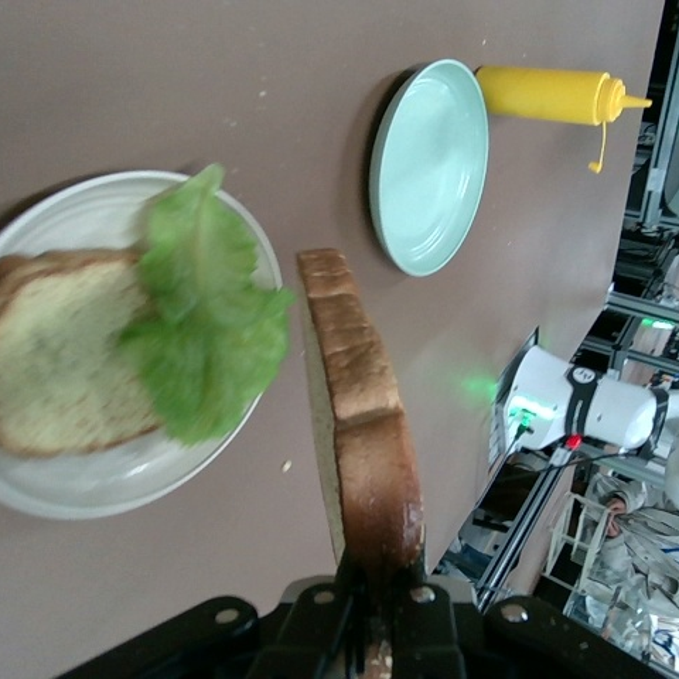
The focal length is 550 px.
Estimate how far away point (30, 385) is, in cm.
26.2
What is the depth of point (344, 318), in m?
0.15
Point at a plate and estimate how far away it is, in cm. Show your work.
Pixel: (430, 154)
Opposite edges: (407, 272), (449, 60)
Span in the image = √((449 − 407)² + (272 − 60)²) = 216 px
Actual span ≈ 19.4 cm
Distance from the camera = focal length × actual span / span in the image = 550 × 19.4 / 216 = 49.4 cm
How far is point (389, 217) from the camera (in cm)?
50.9
